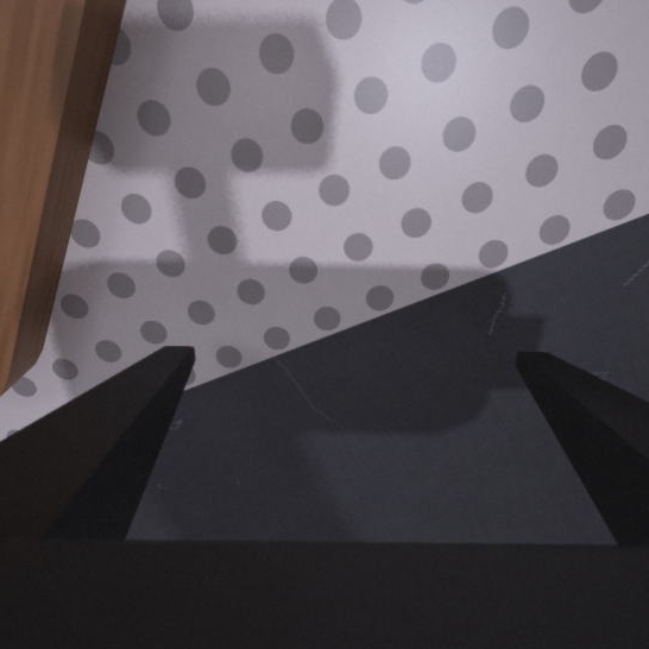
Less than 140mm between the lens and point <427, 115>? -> yep
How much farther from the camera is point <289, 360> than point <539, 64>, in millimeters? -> 37mm
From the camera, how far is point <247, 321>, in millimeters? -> 133mm
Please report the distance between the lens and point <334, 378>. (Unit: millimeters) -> 143mm
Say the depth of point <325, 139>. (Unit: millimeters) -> 110mm
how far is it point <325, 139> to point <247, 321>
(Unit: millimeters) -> 55mm
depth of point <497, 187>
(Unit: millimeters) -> 115mm
